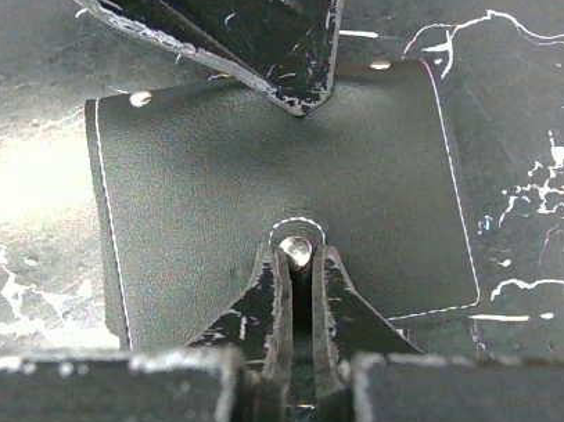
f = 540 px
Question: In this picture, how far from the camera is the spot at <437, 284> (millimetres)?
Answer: 157 millimetres

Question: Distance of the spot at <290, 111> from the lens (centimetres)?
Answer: 15.5 centimetres

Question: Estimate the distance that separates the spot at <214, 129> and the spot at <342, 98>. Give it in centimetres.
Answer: 3.9 centimetres

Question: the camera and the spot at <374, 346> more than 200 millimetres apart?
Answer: no

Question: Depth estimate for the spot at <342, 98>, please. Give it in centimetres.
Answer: 16.0 centimetres

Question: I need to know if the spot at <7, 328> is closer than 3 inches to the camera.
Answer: no

